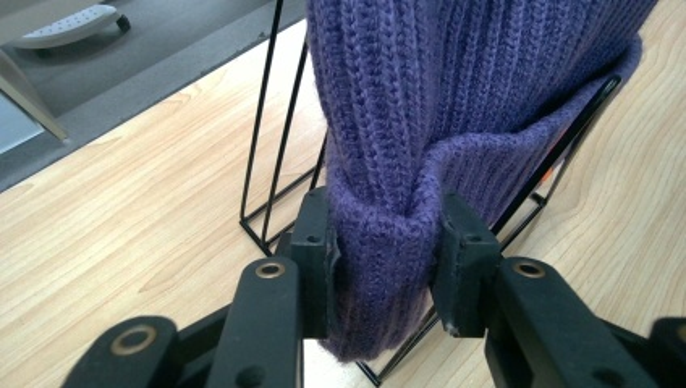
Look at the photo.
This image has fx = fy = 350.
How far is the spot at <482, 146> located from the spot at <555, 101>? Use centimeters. approximately 3.2 cm
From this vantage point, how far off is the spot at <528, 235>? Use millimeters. approximately 267 mm
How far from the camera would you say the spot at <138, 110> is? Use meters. approximately 1.224 m
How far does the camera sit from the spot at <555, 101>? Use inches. approximately 4.0 in
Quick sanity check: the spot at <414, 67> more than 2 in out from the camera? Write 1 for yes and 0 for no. 1
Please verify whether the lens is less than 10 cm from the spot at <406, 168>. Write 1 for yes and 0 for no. 1
